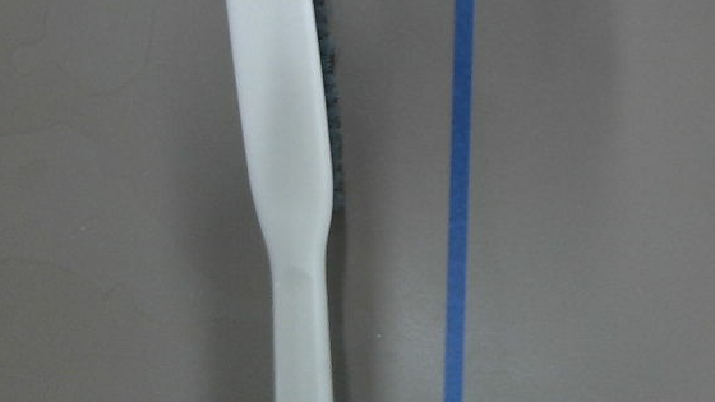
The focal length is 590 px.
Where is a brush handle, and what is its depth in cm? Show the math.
Position in the image: (304, 396)
Opposite edges: (275, 344), (329, 340)
Span in pixels = √((329 − 275)² + (344 − 340)²) = 54 px
Real span ≈ 2.3 cm
Distance from the camera = focal length × real span ÷ span in pixels = 590 × 2.3 ÷ 54 = 25.1 cm
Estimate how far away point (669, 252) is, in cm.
31.0
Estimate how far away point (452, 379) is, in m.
0.316
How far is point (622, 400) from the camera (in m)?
0.312
